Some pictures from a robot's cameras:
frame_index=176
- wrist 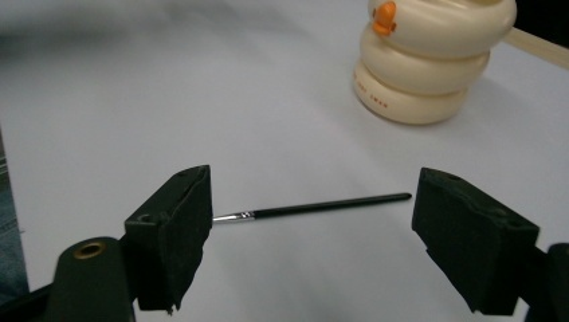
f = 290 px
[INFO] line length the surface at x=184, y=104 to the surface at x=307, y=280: 195 mm.
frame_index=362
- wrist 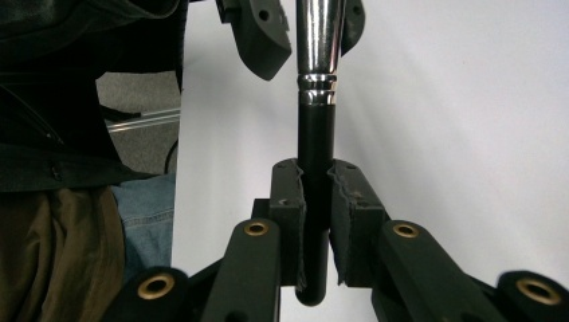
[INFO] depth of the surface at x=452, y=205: 213 mm.
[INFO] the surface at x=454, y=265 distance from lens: 57 mm.
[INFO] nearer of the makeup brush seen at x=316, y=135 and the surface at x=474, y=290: The surface at x=474, y=290.
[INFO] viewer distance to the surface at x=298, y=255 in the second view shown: 76 mm.
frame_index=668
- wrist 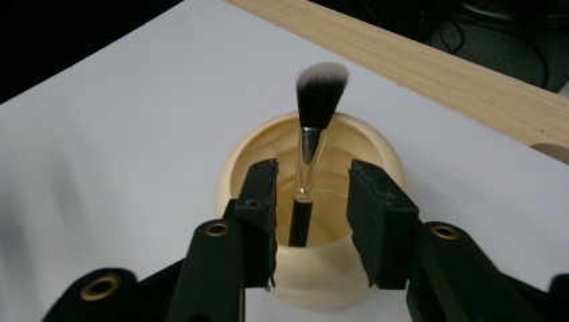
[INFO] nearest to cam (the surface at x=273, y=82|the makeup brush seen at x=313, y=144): The makeup brush seen at x=313, y=144.
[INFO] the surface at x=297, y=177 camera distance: 173 mm.
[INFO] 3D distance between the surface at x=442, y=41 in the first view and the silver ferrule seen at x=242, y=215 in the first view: 179 mm.
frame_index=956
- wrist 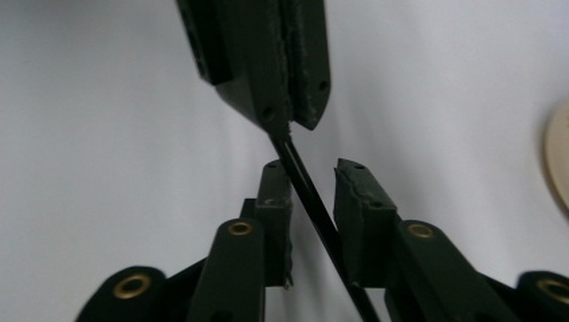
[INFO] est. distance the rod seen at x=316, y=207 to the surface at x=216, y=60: 45 mm.
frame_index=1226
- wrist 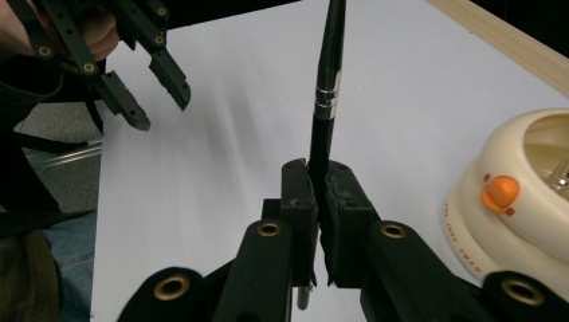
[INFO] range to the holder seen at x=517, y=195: 152 mm.
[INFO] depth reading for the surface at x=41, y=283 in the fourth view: 100 mm.
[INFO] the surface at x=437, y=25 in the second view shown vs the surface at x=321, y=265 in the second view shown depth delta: 261 mm.
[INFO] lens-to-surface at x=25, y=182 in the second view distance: 287 mm.
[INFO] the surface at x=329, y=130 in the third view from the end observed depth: 182 mm.
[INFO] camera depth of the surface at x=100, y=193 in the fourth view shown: 113 mm.
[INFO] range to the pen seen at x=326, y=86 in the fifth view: 76 mm.
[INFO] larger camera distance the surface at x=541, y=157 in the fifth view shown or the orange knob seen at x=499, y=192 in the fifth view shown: The surface at x=541, y=157 in the fifth view shown.
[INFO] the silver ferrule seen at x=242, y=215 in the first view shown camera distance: 203 mm.
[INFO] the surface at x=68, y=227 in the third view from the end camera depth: 279 mm.
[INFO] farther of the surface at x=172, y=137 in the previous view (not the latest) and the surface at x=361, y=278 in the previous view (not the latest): The surface at x=172, y=137 in the previous view (not the latest).
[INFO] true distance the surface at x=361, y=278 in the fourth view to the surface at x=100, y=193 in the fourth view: 102 mm.
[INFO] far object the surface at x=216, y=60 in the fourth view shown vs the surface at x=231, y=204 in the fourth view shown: The surface at x=231, y=204 in the fourth view shown.
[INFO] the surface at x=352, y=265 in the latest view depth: 76 mm.
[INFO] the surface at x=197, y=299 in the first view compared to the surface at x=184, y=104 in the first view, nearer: The surface at x=197, y=299 in the first view.
